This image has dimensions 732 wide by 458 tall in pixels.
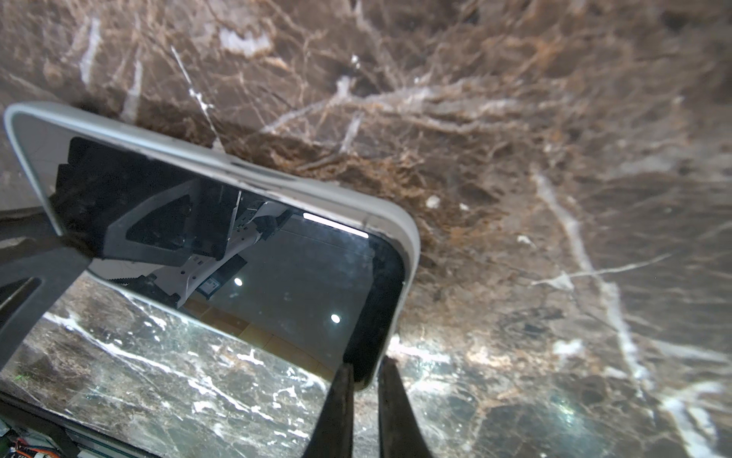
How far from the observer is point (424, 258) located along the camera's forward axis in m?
0.086

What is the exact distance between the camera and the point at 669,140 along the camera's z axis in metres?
0.059

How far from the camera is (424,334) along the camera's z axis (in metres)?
0.100

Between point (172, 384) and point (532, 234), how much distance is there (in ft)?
0.736

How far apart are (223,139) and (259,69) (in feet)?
0.083

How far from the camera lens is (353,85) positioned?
0.069 meters

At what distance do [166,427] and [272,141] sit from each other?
0.255m

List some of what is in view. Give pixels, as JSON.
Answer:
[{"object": "phone case", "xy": [277, 182]}]

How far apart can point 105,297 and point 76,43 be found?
4.84 inches

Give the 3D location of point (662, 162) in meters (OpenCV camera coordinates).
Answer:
(0.071, -0.014, 0.061)

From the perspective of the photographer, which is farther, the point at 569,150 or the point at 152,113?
the point at 152,113

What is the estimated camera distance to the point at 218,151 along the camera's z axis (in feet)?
0.283

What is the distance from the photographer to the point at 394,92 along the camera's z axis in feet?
0.222

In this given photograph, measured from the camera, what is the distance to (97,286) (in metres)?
0.141

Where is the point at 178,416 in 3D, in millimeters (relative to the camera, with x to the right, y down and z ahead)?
(-141, 133, 191)

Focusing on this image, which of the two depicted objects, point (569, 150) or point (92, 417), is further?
point (92, 417)

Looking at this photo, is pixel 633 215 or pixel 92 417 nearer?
pixel 633 215

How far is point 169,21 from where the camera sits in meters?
0.073
